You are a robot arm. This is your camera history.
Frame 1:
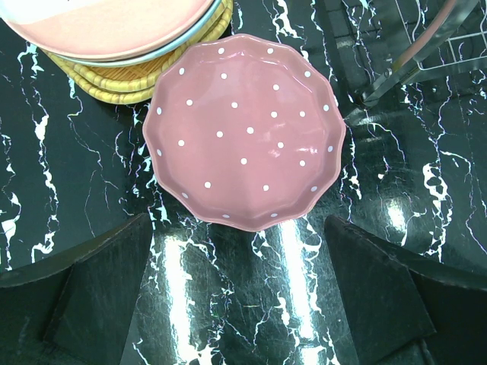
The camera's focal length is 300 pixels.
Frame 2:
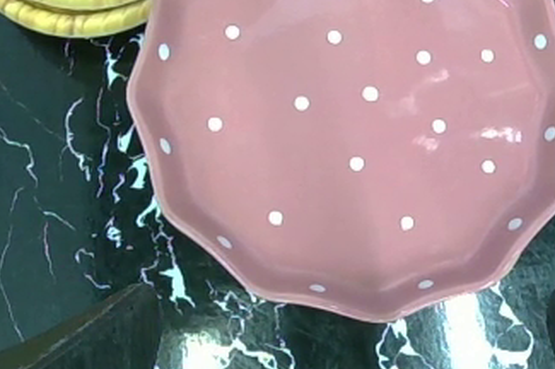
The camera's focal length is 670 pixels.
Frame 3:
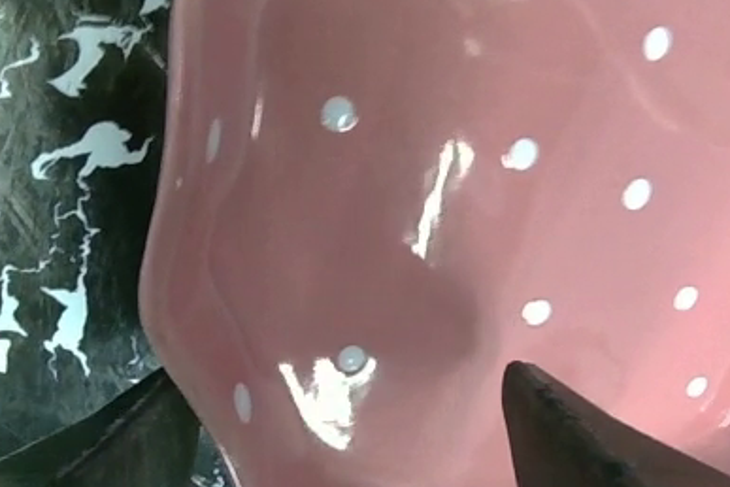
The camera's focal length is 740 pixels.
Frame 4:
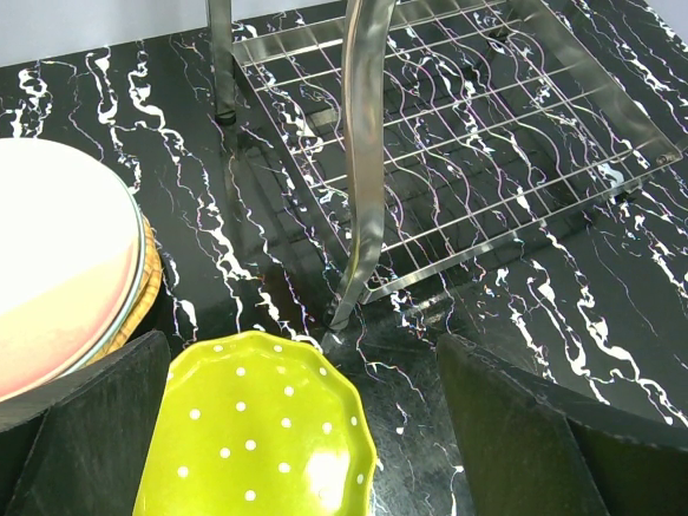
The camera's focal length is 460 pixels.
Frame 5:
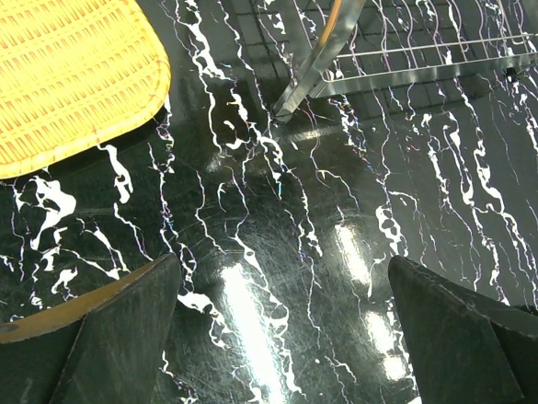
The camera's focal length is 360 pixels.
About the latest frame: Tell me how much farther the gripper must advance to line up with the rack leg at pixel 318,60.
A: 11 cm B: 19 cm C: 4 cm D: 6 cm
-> B
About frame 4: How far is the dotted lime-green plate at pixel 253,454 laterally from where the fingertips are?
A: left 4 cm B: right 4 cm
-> A
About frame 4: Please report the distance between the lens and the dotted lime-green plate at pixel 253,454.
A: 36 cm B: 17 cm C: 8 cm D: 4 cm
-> A
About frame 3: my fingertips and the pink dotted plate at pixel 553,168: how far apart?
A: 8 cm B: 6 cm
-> B
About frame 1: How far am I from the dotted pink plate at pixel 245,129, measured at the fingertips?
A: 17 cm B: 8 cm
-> A
